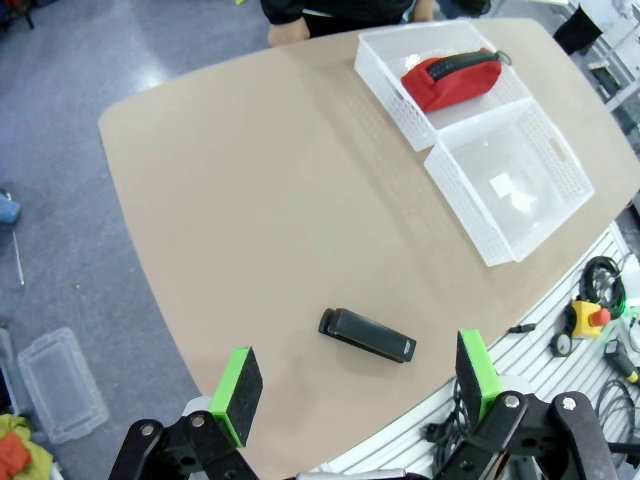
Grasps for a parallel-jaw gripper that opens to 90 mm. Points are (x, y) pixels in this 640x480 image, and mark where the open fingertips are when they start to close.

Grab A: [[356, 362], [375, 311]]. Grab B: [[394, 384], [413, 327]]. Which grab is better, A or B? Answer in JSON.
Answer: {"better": "A", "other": "off_balance"}

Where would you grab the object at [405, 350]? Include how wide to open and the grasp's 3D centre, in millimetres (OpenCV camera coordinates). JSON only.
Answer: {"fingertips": [[359, 357], [374, 317]], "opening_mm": 54, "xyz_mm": [58, 114, 439]}

